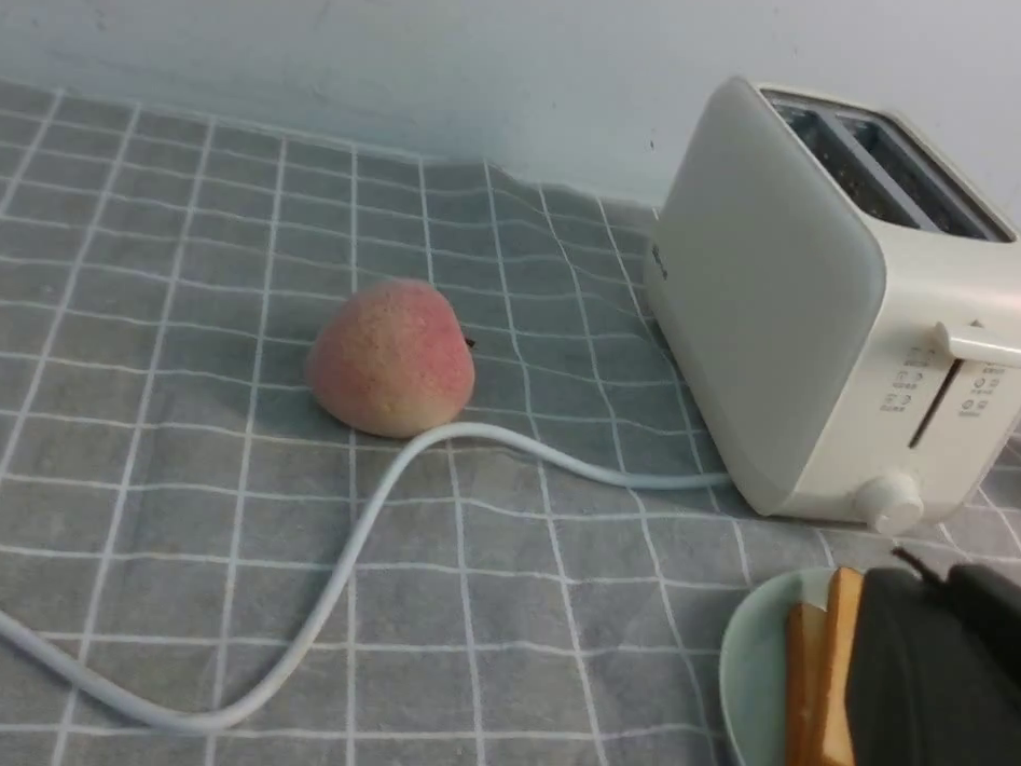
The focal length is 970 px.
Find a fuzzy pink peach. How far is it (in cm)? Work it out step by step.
Location: (387, 368)
Opposite edges: (313, 392), (462, 333)
Span in the image = √((462 − 313)² + (392 − 333)²) = 160 px
Actual span ≈ 7.3 cm
Distance = focal length × actual span / span in the image = 970 × 7.3 / 160 = 44.3 cm
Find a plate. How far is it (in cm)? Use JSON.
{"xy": [756, 632], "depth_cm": 42.7}
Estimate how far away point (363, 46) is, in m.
0.675
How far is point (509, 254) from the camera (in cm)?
64.6
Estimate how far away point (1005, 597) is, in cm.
10.5
